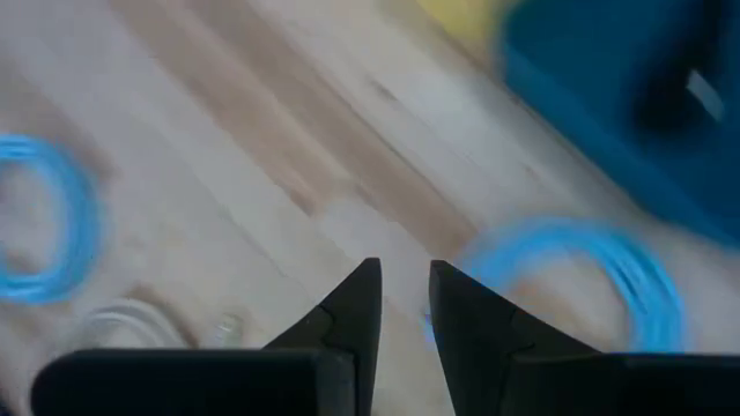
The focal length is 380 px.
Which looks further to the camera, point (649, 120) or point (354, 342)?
point (649, 120)

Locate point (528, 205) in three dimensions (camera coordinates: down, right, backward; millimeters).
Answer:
(-4, 106, -253)

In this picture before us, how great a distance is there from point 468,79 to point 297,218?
0.514 ft

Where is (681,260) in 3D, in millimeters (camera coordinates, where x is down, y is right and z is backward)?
(32, 198, -238)

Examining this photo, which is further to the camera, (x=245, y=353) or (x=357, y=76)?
(x=357, y=76)

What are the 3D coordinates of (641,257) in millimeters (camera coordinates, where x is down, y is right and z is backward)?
(30, 174, -241)

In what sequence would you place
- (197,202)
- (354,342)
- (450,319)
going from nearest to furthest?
(354,342)
(450,319)
(197,202)

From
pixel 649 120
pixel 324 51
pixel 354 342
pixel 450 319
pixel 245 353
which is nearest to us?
pixel 245 353

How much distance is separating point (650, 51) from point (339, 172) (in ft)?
0.705

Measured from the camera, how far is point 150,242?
0.304 meters

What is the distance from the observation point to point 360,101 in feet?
0.882

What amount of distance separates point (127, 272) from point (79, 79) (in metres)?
0.164

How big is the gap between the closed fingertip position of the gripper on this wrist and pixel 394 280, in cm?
16.5

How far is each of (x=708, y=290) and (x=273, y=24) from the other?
13.57 inches

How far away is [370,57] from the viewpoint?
26.6cm

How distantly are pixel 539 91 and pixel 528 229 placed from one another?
91 mm

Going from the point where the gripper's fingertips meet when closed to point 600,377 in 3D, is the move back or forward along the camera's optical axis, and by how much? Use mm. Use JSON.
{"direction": "back", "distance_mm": 70}

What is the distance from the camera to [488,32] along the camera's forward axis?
0.826 feet

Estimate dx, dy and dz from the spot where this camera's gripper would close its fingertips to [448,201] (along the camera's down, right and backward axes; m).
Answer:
(-0.025, 0.042, -0.153)

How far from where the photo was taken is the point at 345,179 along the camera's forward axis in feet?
0.898

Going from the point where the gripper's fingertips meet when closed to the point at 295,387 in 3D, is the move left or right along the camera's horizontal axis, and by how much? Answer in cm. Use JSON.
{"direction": "left", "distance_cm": 1.8}

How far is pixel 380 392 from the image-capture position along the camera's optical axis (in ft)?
0.908

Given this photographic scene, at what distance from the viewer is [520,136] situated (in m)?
0.252

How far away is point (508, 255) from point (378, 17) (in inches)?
7.43

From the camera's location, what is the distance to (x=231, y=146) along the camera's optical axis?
0.944 feet

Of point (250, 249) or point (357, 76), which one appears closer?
point (357, 76)

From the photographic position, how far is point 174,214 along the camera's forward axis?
299 millimetres
